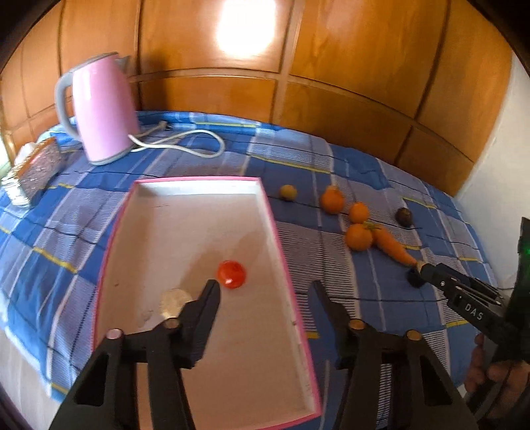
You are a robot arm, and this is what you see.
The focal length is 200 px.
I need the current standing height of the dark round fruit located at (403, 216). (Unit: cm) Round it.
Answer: 2
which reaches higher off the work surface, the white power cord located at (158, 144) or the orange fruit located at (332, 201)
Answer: white power cord
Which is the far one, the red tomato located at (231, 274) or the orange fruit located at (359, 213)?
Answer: orange fruit
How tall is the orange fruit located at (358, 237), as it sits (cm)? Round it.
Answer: 3
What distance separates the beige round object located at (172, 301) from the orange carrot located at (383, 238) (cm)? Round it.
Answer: 29
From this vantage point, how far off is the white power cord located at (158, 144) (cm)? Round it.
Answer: 38
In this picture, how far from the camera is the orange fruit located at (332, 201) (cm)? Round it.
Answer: 30
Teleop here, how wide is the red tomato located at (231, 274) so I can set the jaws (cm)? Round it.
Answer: 3
